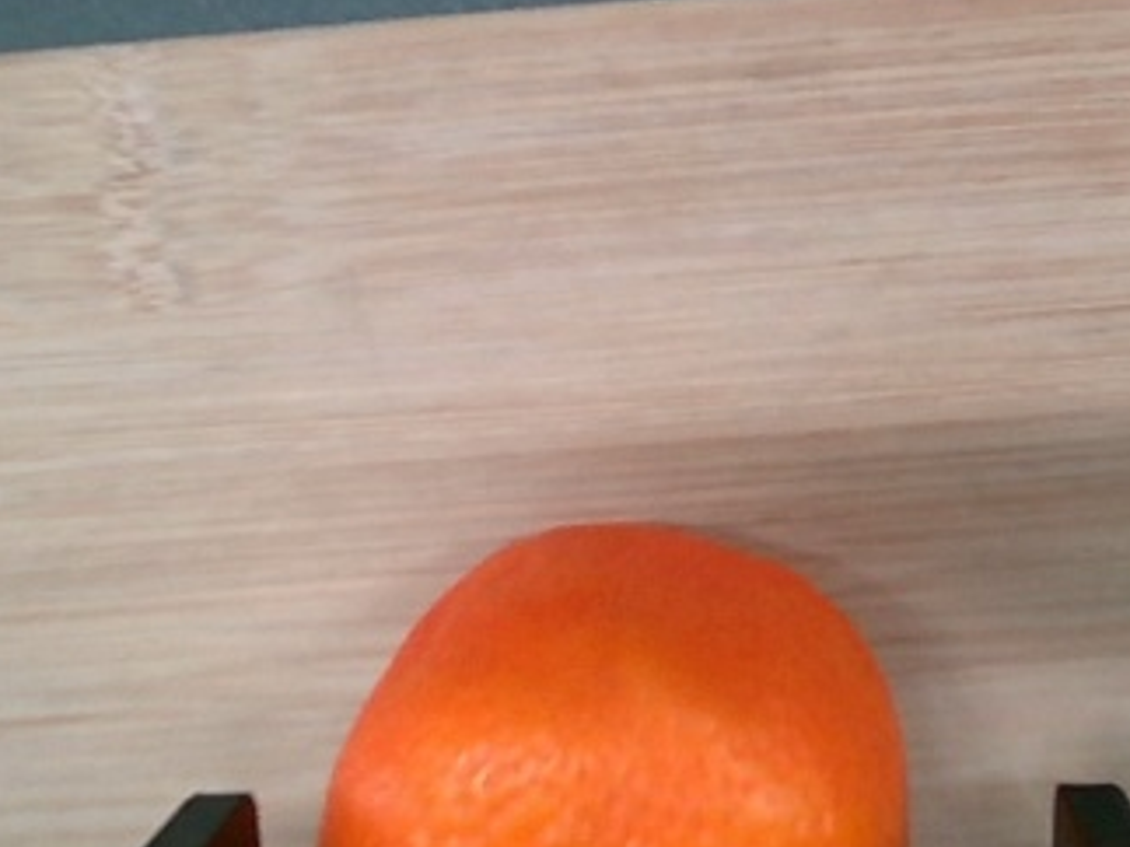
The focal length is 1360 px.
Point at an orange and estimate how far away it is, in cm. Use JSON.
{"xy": [617, 831], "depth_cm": 13.2}
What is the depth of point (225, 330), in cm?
18.1
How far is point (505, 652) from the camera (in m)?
0.143
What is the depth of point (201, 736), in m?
0.190
